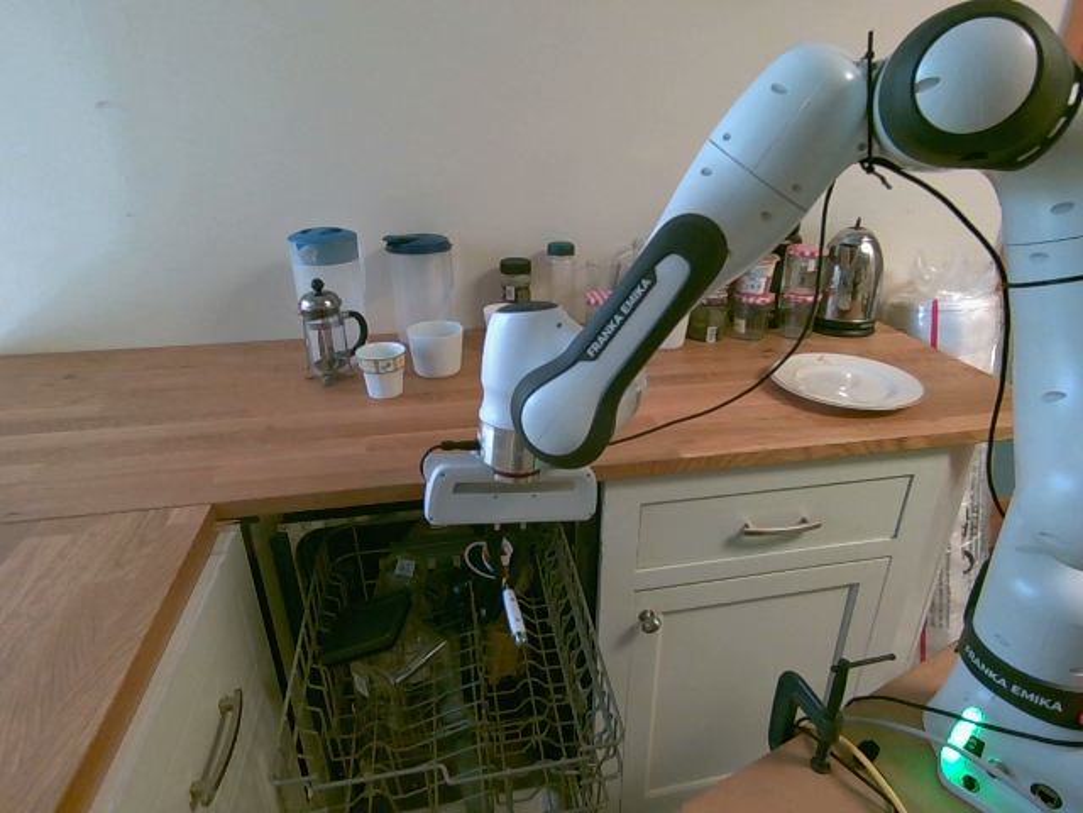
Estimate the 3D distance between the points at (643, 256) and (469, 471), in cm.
32.1
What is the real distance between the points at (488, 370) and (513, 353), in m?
0.040
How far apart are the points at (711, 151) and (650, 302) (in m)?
0.140
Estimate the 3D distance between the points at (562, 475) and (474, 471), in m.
0.102
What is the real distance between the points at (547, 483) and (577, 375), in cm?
22.4
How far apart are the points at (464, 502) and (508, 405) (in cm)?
13.1
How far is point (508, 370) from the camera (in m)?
0.711
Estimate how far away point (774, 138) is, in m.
0.546
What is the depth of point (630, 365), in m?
0.588
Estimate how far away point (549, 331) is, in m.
0.704
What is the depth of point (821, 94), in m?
0.531
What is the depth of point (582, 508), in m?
0.808
